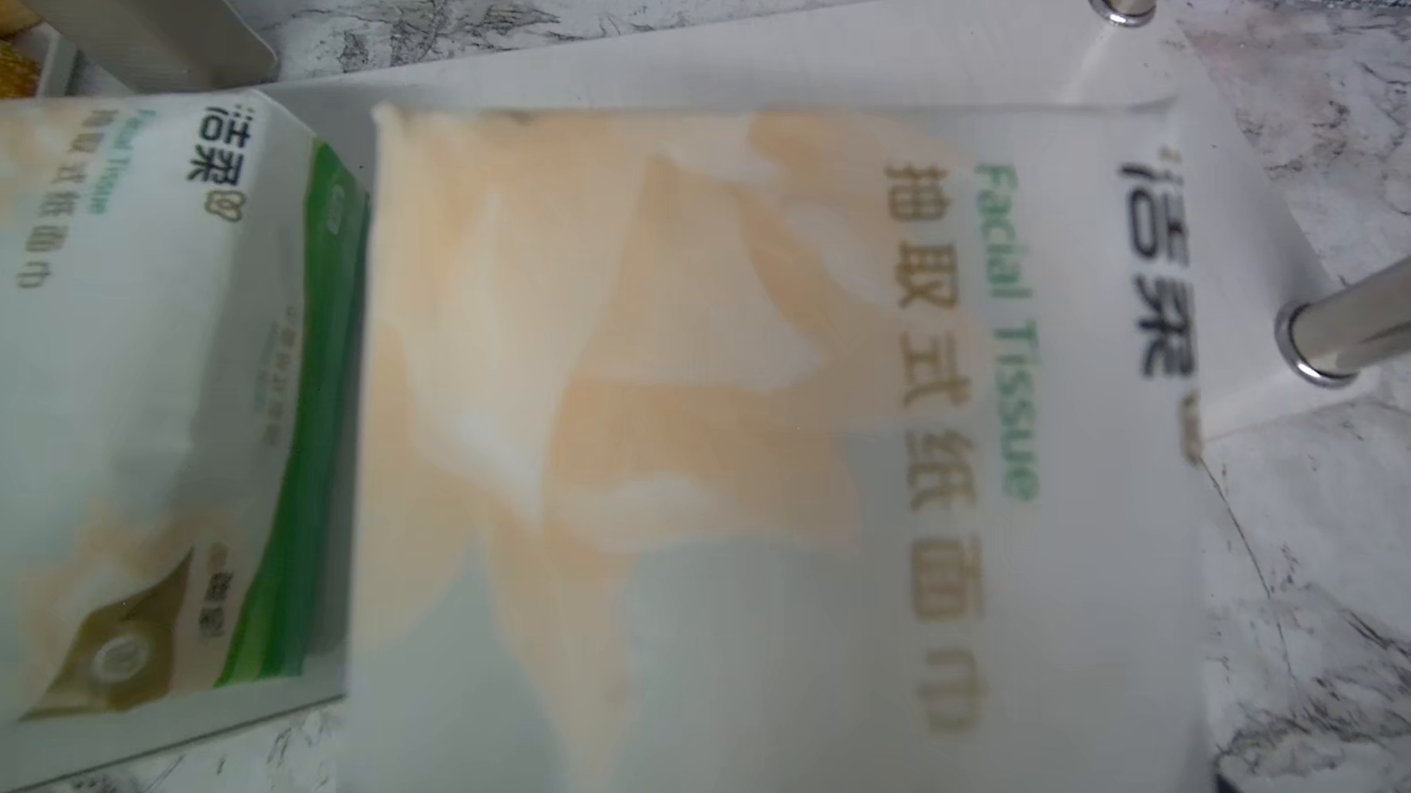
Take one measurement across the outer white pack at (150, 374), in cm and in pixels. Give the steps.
Real span ≈ 13.1 cm
Edges: (150, 98), (150, 699)
Span in the image = 699 − 98 = 601 px
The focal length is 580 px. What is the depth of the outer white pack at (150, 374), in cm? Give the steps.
Distance = focal length × real span ÷ span in the image = 580 × 13.1 ÷ 601 = 12.6 cm
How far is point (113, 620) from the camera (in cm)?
10.8
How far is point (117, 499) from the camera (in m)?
0.114
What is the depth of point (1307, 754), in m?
0.215
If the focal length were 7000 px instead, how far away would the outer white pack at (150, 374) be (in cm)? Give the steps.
Distance = focal length × real span ÷ span in the image = 7000 × 13.1 ÷ 601 = 152.6 cm
